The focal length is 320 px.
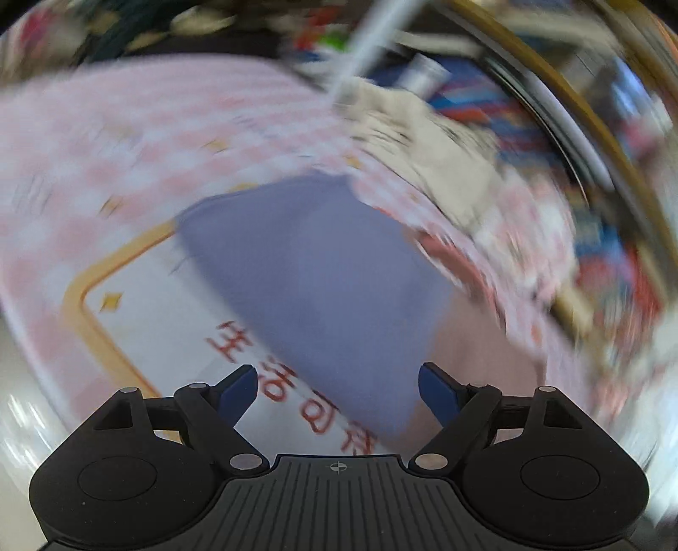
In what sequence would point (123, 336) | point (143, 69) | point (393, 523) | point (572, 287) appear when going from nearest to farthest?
point (393, 523) → point (123, 336) → point (143, 69) → point (572, 287)

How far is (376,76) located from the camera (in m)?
0.536

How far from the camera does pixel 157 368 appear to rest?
154 millimetres

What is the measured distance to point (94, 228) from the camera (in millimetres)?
170

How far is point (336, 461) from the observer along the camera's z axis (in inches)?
2.37

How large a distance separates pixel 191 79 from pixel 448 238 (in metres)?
0.451

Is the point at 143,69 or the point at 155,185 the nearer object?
the point at 155,185

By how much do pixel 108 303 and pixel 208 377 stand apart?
79 mm

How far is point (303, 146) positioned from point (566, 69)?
49.6 centimetres

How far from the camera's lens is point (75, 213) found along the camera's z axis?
6.50 inches

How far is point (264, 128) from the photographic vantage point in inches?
13.93

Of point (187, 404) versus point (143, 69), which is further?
point (143, 69)

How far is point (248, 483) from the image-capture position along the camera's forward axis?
0.171 ft

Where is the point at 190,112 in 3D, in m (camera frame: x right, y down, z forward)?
(-0.174, -0.210, 0.296)

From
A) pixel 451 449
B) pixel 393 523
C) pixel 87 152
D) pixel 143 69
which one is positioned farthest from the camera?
pixel 143 69

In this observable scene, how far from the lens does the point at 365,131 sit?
465 mm

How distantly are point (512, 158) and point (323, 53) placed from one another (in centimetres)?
44.3

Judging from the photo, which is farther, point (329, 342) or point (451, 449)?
point (329, 342)

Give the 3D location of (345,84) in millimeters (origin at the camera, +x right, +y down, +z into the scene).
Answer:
(10, -389, 499)

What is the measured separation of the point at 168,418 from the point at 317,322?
0.489 ft

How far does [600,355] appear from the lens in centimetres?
53.2

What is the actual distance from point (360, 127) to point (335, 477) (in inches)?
20.20

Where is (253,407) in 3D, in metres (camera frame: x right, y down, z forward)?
(-0.051, 0.068, 0.173)
